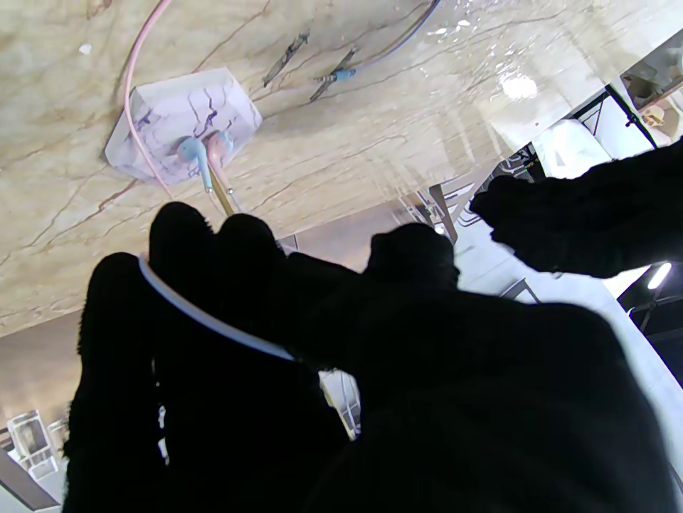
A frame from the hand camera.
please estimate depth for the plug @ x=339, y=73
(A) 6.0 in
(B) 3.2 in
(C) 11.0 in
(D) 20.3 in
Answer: C
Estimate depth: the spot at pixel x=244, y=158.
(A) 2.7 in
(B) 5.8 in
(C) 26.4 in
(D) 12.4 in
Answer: D
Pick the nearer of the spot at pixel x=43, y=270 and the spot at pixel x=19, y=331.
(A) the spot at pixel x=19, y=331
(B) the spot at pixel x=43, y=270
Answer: B
